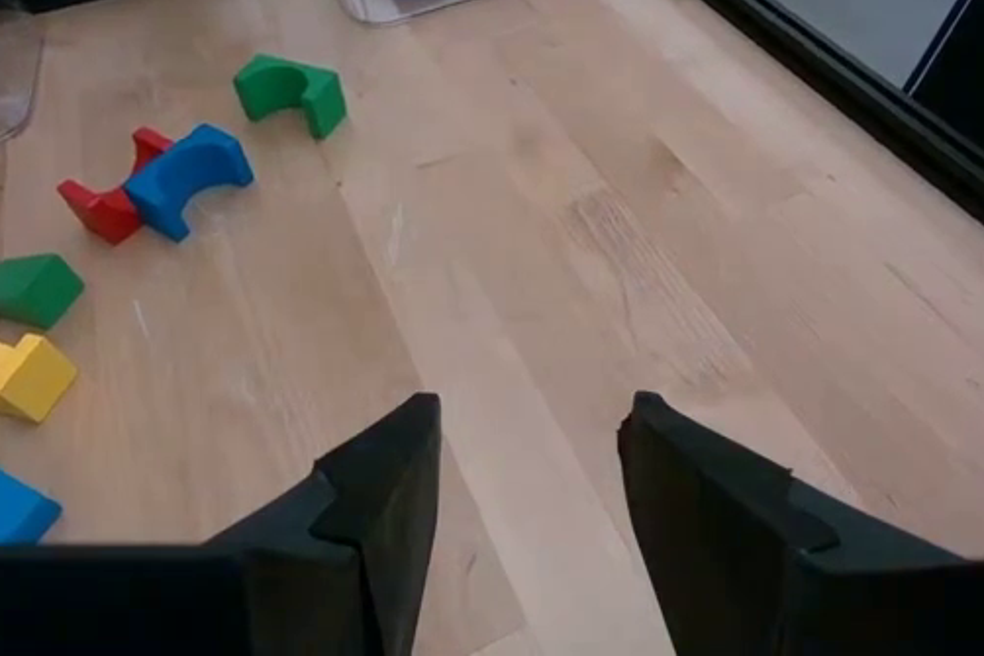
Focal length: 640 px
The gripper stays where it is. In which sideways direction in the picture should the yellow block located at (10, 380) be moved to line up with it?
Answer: right
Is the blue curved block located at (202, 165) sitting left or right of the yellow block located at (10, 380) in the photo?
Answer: right
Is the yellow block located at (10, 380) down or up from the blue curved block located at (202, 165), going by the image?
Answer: down
